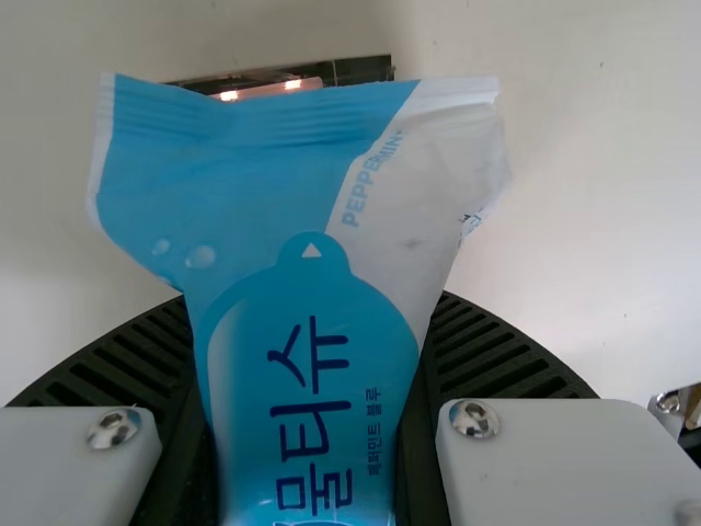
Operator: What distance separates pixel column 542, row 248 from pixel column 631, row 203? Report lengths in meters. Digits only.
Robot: 0.037
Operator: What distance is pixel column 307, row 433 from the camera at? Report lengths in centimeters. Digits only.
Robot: 7.7
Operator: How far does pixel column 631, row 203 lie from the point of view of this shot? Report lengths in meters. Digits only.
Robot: 0.155
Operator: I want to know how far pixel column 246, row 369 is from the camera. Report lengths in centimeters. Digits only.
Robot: 7.5
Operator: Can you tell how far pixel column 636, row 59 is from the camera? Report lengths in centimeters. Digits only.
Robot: 12.9
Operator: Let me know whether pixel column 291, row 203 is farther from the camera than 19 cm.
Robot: no
